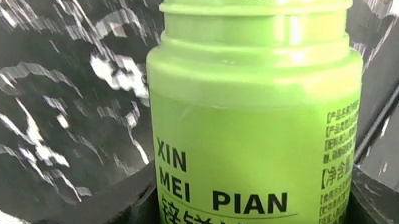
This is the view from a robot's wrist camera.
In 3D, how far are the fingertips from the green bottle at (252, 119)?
7.6 cm.
